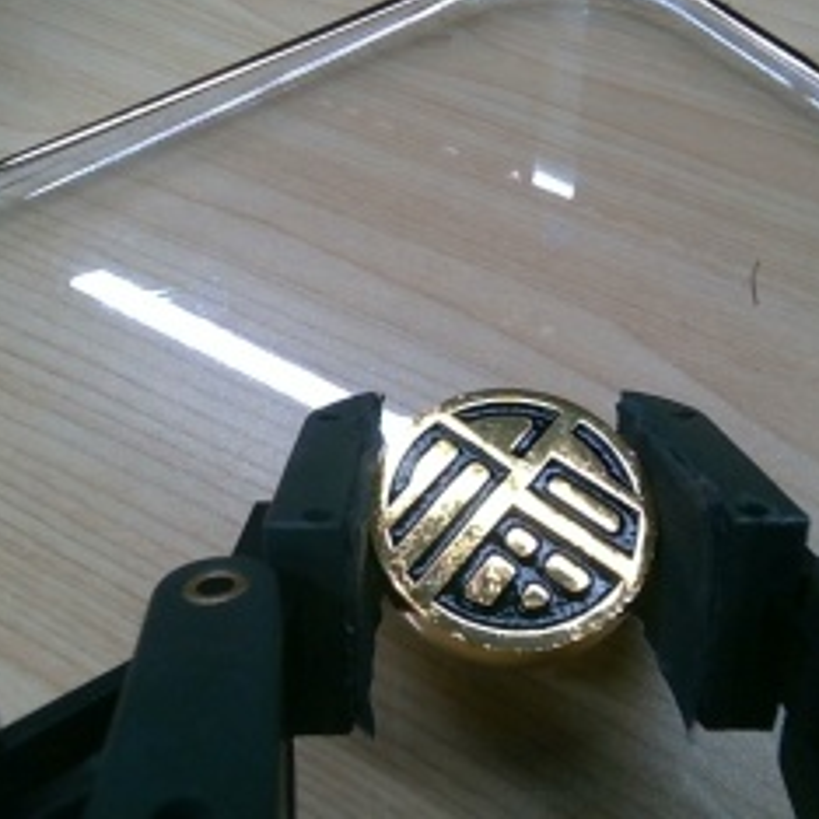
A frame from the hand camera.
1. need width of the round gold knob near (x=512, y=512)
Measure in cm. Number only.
2.7
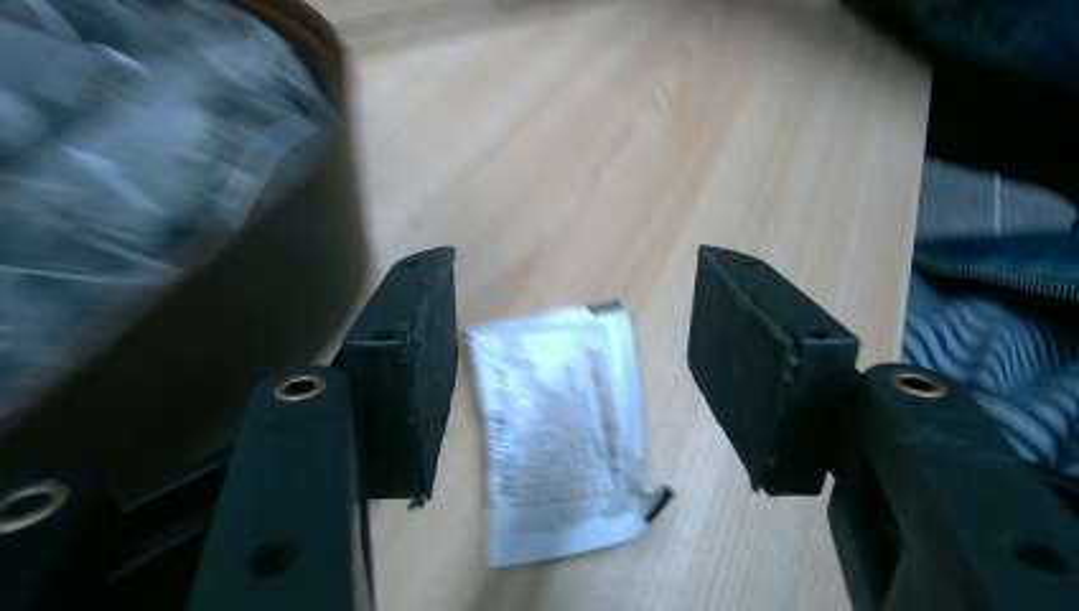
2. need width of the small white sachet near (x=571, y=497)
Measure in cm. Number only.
4.3
